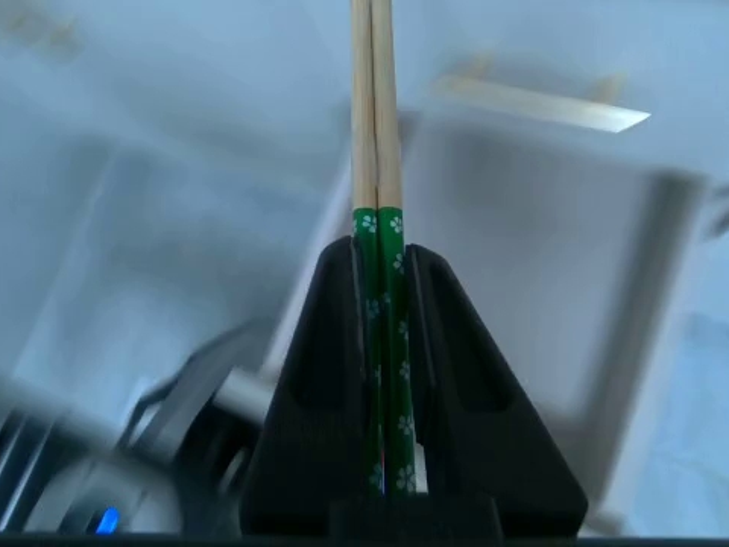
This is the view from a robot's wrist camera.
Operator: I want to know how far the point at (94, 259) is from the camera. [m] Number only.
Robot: 1.172
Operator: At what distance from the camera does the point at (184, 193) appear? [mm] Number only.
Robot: 1122
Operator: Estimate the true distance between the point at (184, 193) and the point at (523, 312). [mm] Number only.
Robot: 828
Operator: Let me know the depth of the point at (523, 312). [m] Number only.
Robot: 0.602
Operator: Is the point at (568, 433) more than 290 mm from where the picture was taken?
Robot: Yes.
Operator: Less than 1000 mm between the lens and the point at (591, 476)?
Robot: Yes.
